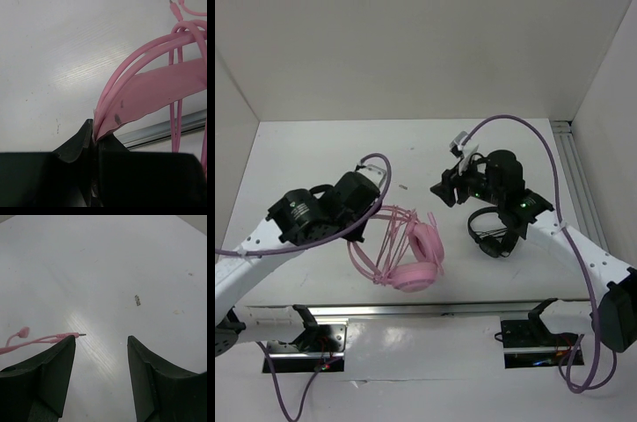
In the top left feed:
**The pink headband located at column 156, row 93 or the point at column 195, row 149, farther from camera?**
The more distant is the point at column 195, row 149.

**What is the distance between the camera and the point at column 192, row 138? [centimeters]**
I'd say 37.1 cm.

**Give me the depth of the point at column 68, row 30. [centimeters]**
37.4 cm from the camera.

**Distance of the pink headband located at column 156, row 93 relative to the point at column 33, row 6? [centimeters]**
About 39.2 cm, straight-line.

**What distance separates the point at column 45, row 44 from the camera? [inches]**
I'd say 15.3 in.

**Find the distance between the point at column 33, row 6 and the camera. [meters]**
Depth: 0.375 m.

